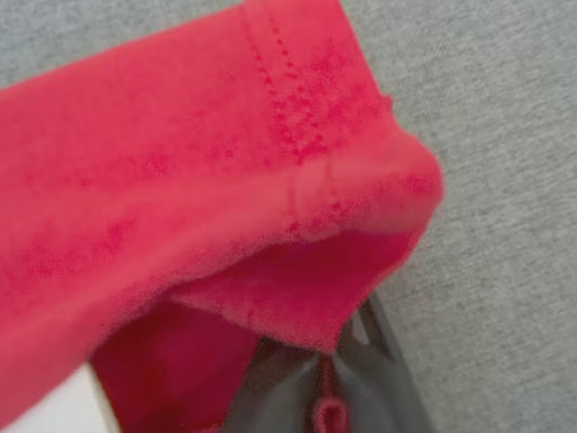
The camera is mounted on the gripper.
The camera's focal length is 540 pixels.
the spot at (492, 102) z distance from camera (meters) = 0.12
the spot at (570, 261) z distance from camera (meters) = 0.11
the spot at (522, 293) z distance from camera (meters) = 0.11
the spot at (502, 344) z distance from camera (meters) = 0.10
the spot at (478, 374) z distance from camera (meters) = 0.10
the spot at (458, 291) z distance from camera (meters) = 0.11
the spot at (544, 297) camera depth (meters) = 0.11
